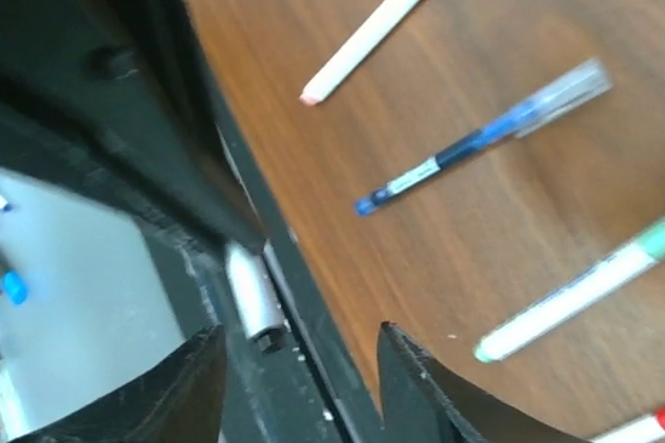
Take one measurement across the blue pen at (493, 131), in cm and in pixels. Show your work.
Actual size ≈ 14.0 cm
Edges: (355, 207), (605, 71)
Size in pixels = √((605 - 355)² + (207 - 71)²) = 285 px
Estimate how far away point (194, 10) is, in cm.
40.7
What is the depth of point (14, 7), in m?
0.09
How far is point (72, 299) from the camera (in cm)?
58.4
